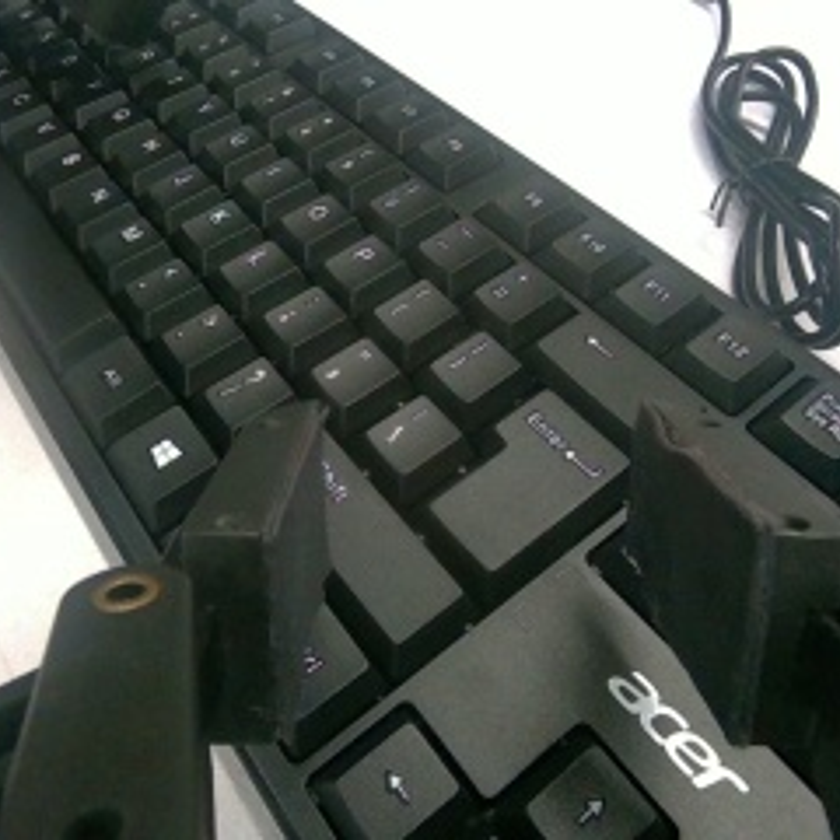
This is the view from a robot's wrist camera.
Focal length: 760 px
Prompt: Which side of the image would the black keyboard near (x=246, y=236) move toward on its way to the enter key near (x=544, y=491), the left or the right?
Response: right

Prompt: Does the enter key span more than 3 cm in width?
Response: Nope

Prompt: To land on the enter key, should the black keyboard near (x=246, y=236) move up or down on screen?
Response: down

